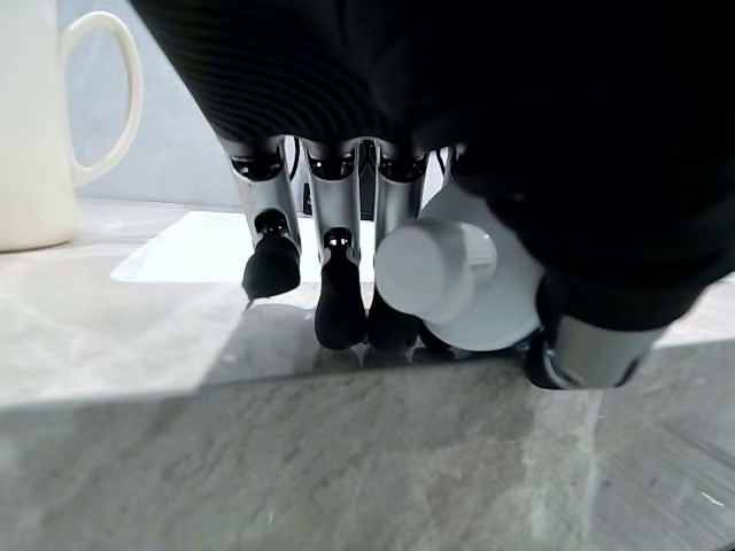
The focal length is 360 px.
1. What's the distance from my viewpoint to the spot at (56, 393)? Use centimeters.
Roughly 8.5 cm from the viewpoint.
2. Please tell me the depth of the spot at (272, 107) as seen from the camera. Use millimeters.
Maybe 77 mm.
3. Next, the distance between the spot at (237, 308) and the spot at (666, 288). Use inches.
Around 5.2 in, point to point.
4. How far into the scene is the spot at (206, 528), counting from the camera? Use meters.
Around 0.102 m.
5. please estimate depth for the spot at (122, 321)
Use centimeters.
Roughly 12.2 cm from the viewpoint.
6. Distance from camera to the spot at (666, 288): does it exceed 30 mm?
yes
